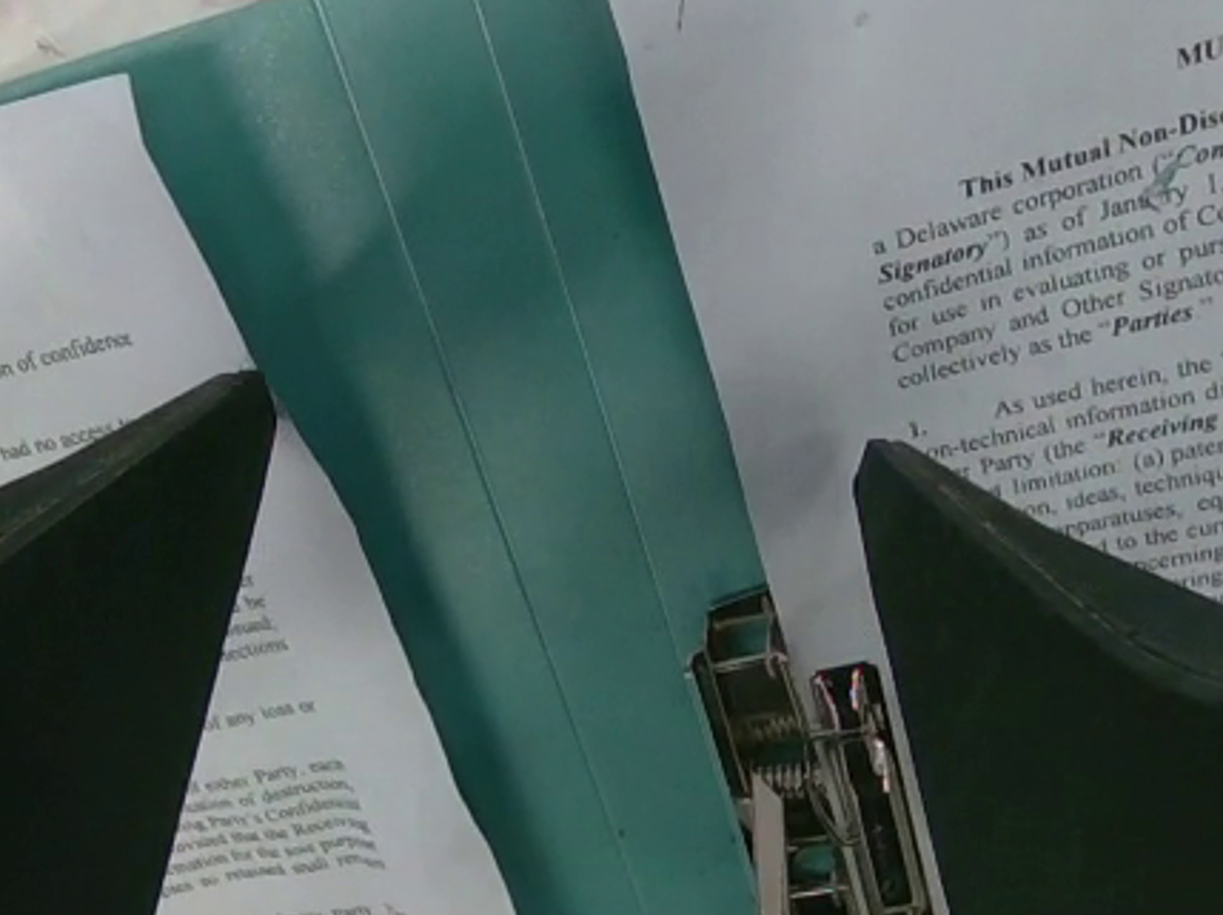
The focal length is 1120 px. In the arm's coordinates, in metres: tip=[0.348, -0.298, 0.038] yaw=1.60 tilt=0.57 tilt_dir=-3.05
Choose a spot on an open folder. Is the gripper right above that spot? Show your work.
Open folder: at (446, 289)
Going straight down, the gripper lands at: (554, 417)
Error right in the image ≈ -0.015 m
Error up in the image ≈ 0.020 m
Image right, in the arm's axes = (cos(yaw), sin(yaw)) = (cos(1.60), sin(1.60)) = (-0.029, 1.000)
Image up, in the arm's axes = (-sin(yaw), cos(yaw)) = (-1.000, -0.029)
Move = error right * image right + error up * image up = -0.015 * (-0.029, 1.000) + 0.020 * (-1.000, -0.029) = (-0.020, -0.016) m
Target = tip + move = (0.348, -0.298) + (-0.020, -0.016) = (0.328, -0.314) m
Length of the move = sqrt((-0.020)^2 + (-0.016)^2) = 0.026 m
Lined up (within 0.02 m)? 0.026 >= 0.02, so no
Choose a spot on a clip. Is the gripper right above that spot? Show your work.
Clip: at (813, 776)
Going straight down, the gripper lands at: (554, 417)
Error right in the image ≈ 0.042 m
Error up in the image ≈ -0.061 m
Image right, in the arm's axes = (cos(yaw), sin(yaw)) = (cos(1.60), sin(1.60)) = (-0.029, 1.000)
Image up, in the arm's axes = (-sin(yaw), cos(yaw)) = (-1.000, -0.029)
Move = error right * image right + error up * image up = 0.042 * (-0.029, 1.000) + (-0.061) * (-1.000, -0.029) = (0.060, 0.044) m
Target = tip + move = (0.348, -0.298) + (0.060, 0.044) = (0.408, -0.254) m
Length of the move = sqrt(0.060^2 + 0.044^2) = 0.074 m
Lined up (within 0.02 m)? 0.074 >= 0.02, so no
